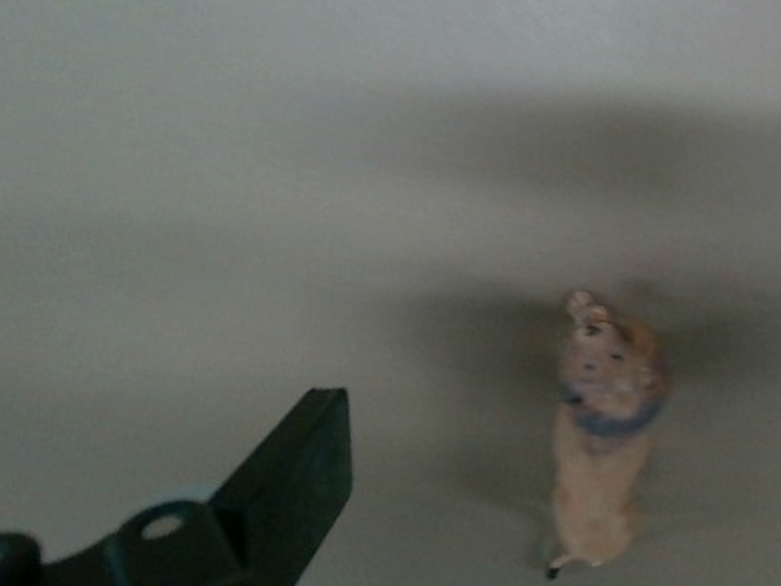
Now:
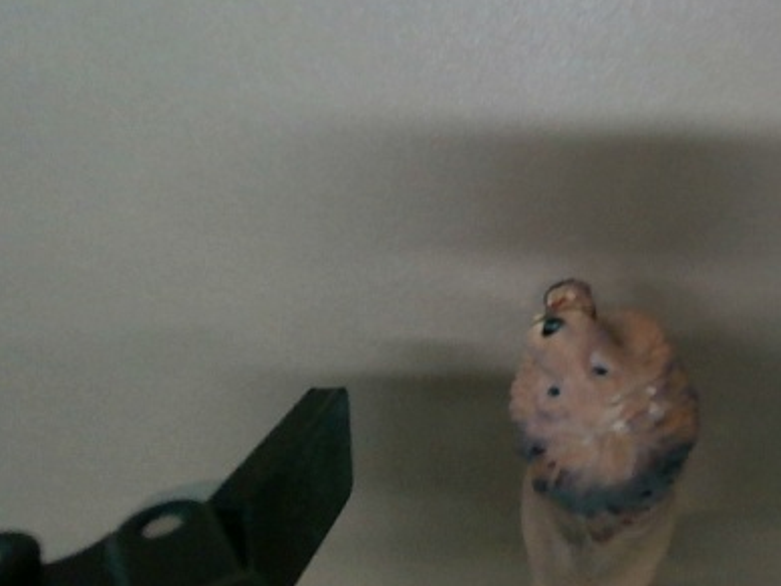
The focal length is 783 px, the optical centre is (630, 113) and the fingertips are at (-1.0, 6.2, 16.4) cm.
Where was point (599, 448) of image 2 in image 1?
[614, 400]
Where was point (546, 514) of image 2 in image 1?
[576, 438]
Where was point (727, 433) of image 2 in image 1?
[685, 399]
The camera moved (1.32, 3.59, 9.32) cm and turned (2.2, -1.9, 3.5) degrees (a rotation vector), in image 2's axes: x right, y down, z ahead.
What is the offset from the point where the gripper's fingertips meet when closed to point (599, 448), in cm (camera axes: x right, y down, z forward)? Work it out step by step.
Same point in image 1: (614, 400)
Lens distortion: small
Without the rotation = (614, 400) rotated by (-2.2, 1.9, -3.5) degrees = (659, 434)
Parallax in x = 659 − 599 = 60 px
Pixels from centre = 659 − 630 = 29 px
Depth = (focal length × move right − pixels from centre × move ahead) / parallax = (783 × 1.32 − 29 × 9.32) / 60 = (1033.56 − 270.28) / 60 = 763.28 / 60 = 12.7 cm
Right of the camera = (x − centre x) × depth / focal length = (599 − 630) × 12.7 / 783 = -0.5 cm
Down from the camera = (y − centre y) × depth / focal length = (448 − 113) × 12.7 / 783 = 5.4 cm
From the fingertips = (right, down, depth) − fingertips = (-0.5, 5.4, 12.7) − (-1.0, 6.2, 16.4) = (0.5, -0.8, -3.7) cm
If I closed now, would that point be between the fingertips? maybe
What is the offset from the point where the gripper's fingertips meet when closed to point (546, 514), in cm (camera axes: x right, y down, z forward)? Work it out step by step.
Same point in image 1: (576, 438)
Lens distortion: small
Without the rotation = (576, 438) rotated by (-2.2, 1.9, -3.5) degrees = (622, 475)
Parallax in x = 622 − 546 = 76 px
Pixels from centre = 622 − 630 = -8 px
Depth = (focal length × move right − pixels from centre × move ahead) / parallax = (783 × 1.32 − (-8) × 9.32) / 76 = (1033.56 − (-74.56)) / 76 = 1108.12 / 76 = 14.6 cm
Right of the camera = (x − centre x) × depth / focal length = (546 − 630) × 14.6 / 783 = -1.6 cm
Down from the camera = (y − centre y) × depth / focal length = (514 − 113) × 14.6 / 783 = 7.5 cm
From the fingertips = (right, down, depth) − fingertips = (-1.6, 7.5, 14.6) − (-1.0, 6.2, 16.4) = (-0.6, 1.3, -1.8) cm
If I closed now, would that point be between the fingertips? maybe
